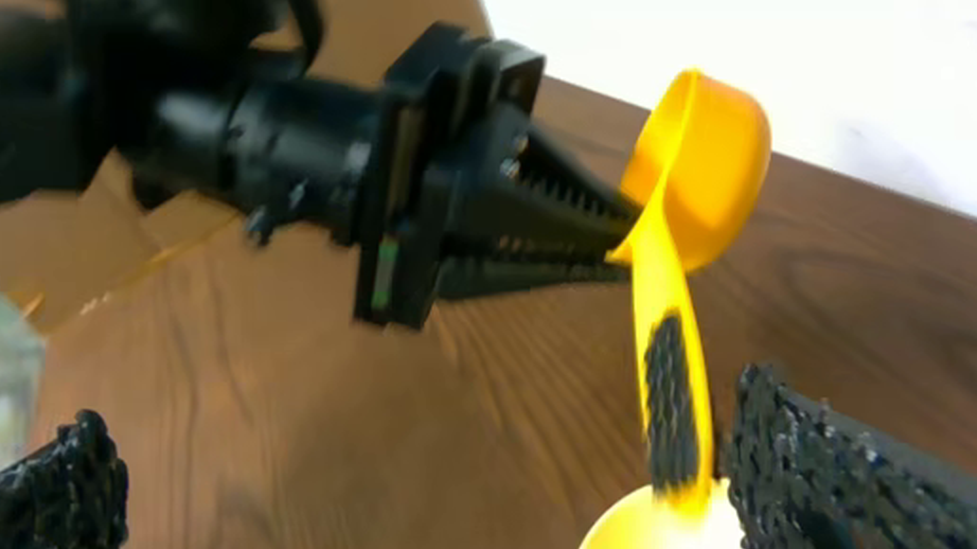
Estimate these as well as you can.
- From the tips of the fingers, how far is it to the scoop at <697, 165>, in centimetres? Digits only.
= 12.1
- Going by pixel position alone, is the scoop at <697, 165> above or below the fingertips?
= above
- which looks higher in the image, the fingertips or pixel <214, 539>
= the fingertips
